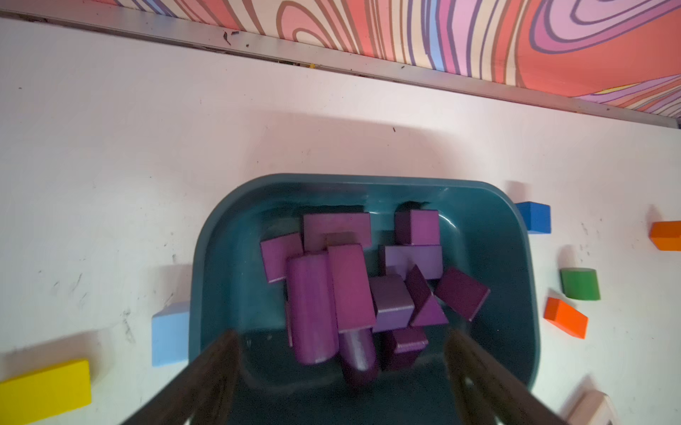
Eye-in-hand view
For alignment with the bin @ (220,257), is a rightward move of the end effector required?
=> no
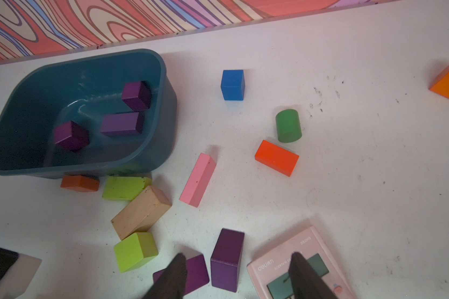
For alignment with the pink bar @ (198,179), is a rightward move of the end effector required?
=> no
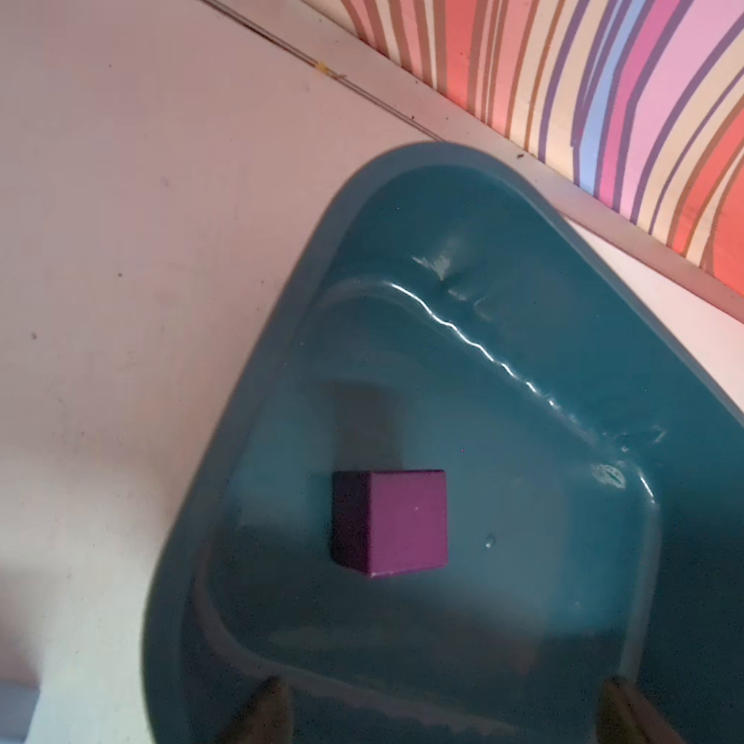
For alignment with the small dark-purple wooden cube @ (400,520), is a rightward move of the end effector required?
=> no
